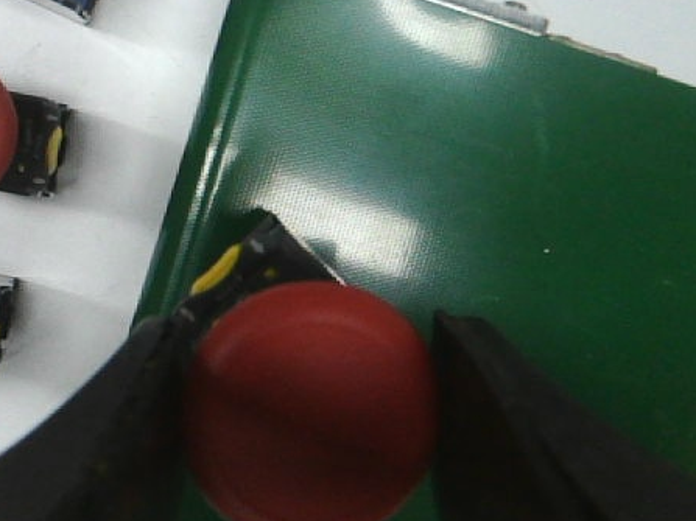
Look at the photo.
Operator: So how far away from us is the point at (654, 224) in this picture, in centimetres? Digits only.
Robot: 20.6
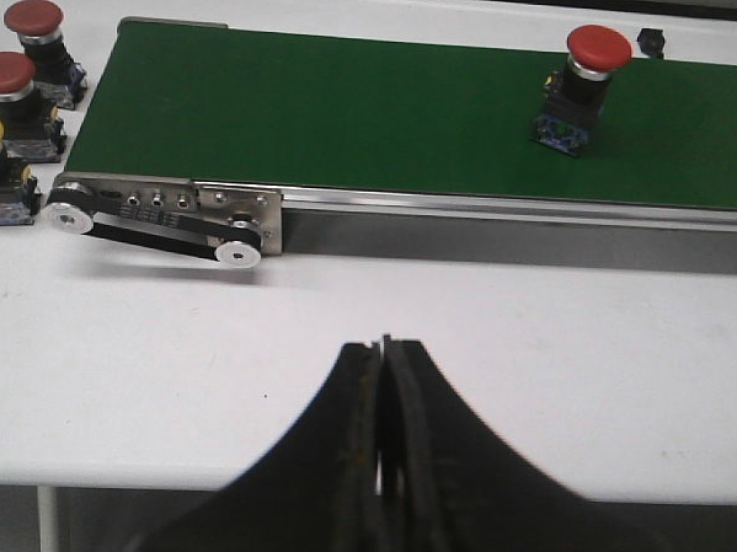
Operator: So how far away from us is the point at (176, 149) in this picture, in centimetres? Digits only.
Robot: 37.2
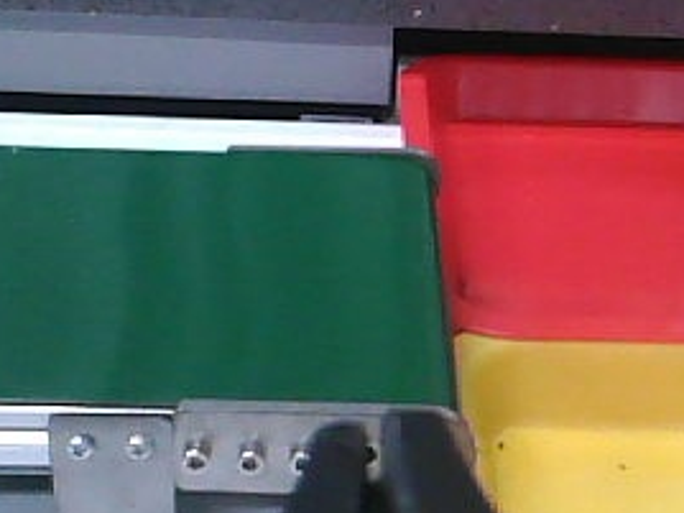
Operator: So how far away from us is the point at (504, 483) in this picture, in centimetres? Digits only.
Robot: 41.7
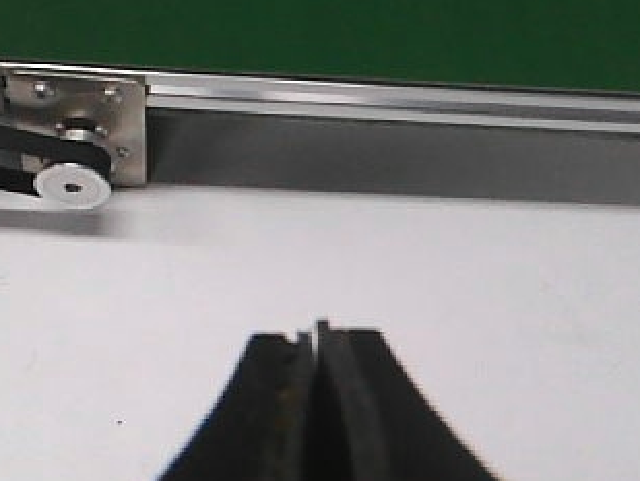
Operator: So how far away from us is the point at (376, 170) in this picture, in centimetres? Digits only.
Robot: 43.5
